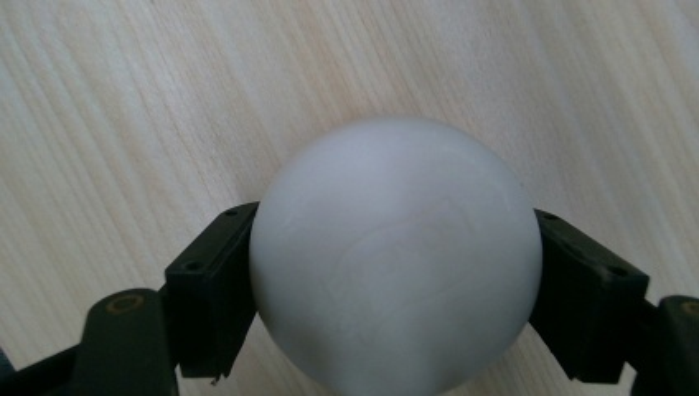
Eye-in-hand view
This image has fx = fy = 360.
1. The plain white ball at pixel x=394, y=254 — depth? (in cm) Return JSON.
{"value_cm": 6.5}
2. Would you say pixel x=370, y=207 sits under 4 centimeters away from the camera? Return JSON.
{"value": false}
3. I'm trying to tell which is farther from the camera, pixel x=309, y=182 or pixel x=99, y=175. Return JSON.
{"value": "pixel x=99, y=175"}
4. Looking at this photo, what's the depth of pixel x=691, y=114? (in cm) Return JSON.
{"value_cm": 10.6}
